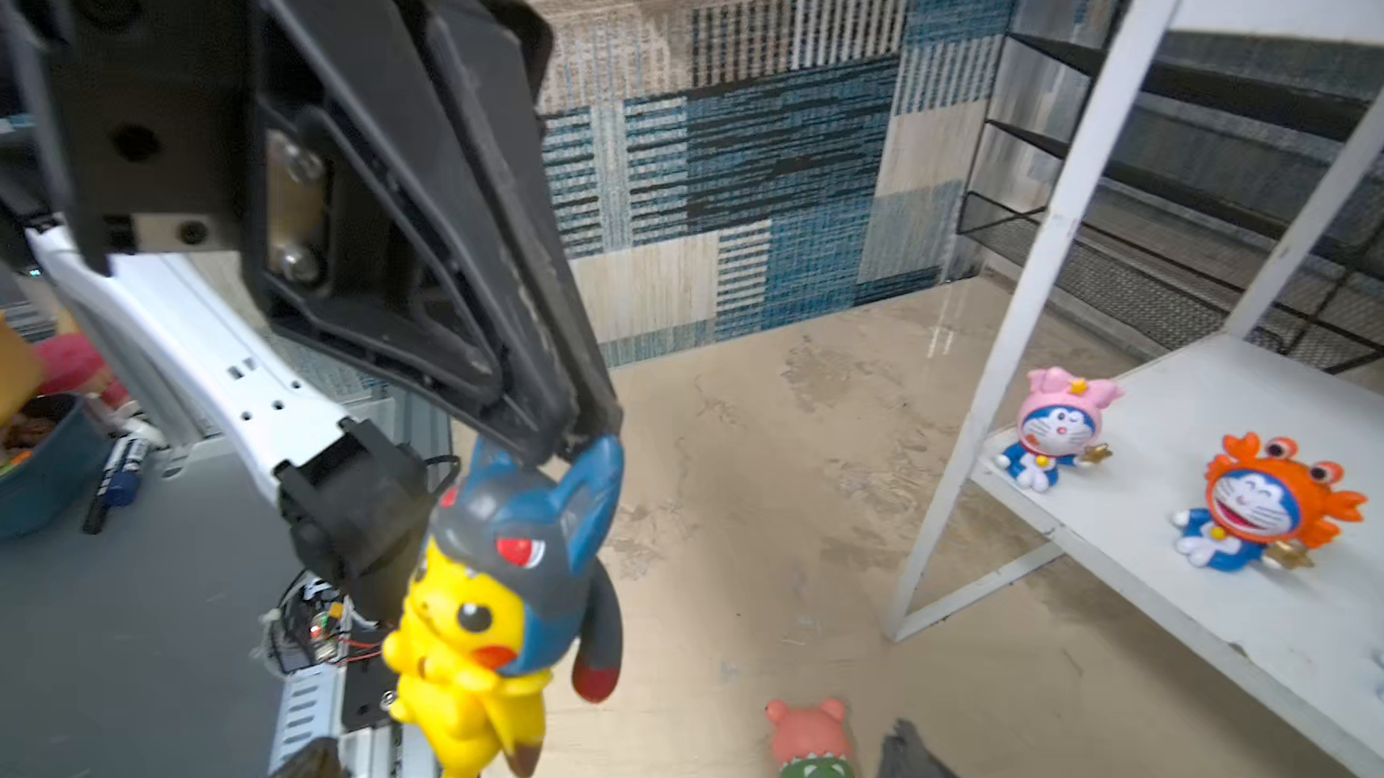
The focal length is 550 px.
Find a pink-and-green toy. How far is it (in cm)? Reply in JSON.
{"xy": [815, 767], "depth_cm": 29.4}
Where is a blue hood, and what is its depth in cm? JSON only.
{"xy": [545, 588], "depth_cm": 9.5}
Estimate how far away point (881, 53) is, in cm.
59.7
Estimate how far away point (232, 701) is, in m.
0.401
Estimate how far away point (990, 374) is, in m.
0.242
